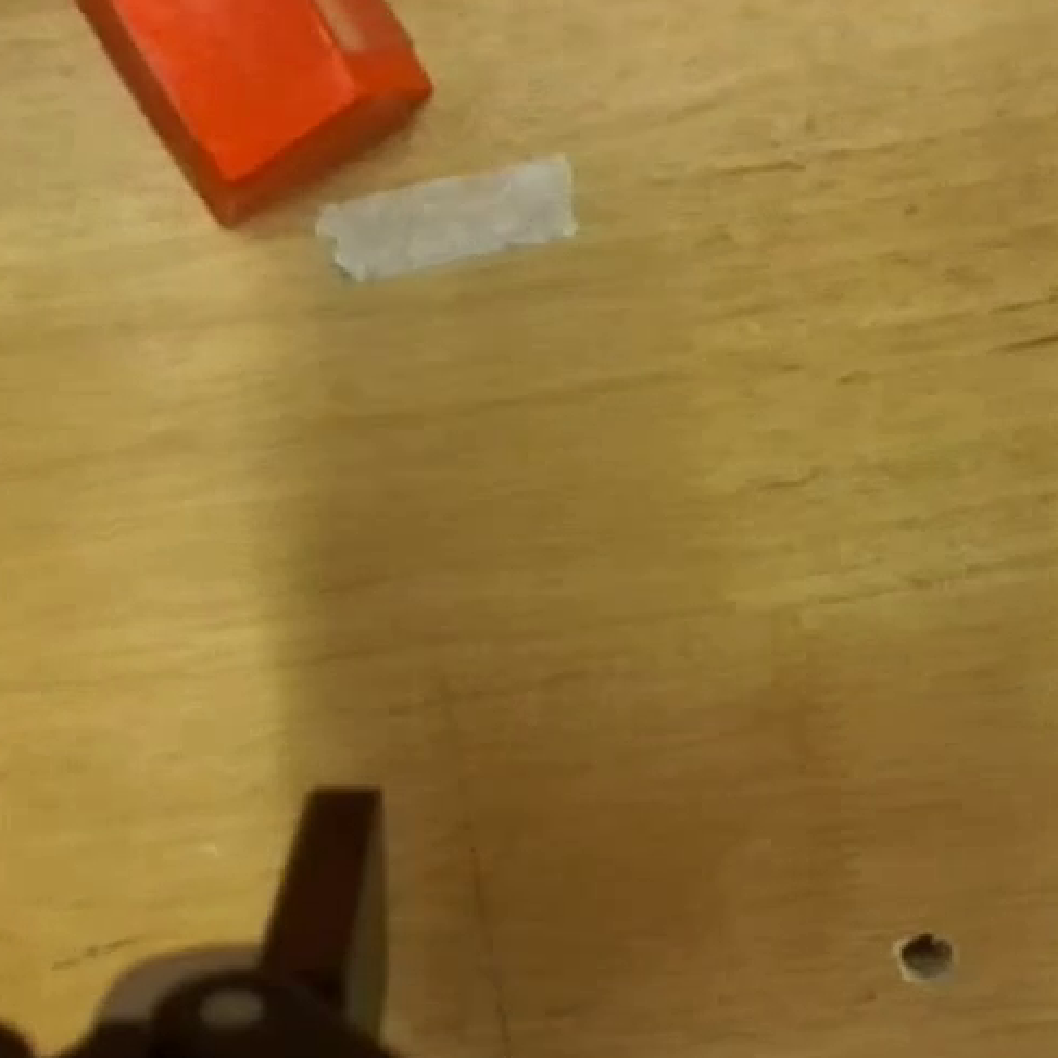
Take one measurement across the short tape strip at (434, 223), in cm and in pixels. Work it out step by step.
Physical size ≈ 4.3 cm
Endpoints: (327, 247), (573, 194)
Size in pixels = √((573 − 327)² + (247 − 194)²) = 252 px
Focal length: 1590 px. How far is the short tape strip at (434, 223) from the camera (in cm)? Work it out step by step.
Depth = focal length × physical size ÷ size in pixels = 1590 × 4.3 ÷ 252 = 27.1 cm
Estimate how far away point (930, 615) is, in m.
0.28
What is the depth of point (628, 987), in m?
0.30
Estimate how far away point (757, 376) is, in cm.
27.6
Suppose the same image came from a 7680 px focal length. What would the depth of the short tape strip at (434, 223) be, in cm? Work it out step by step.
Depth = focal length × physical size ÷ size in pixels = 7680 × 4.3 ÷ 252 = 131.0 cm
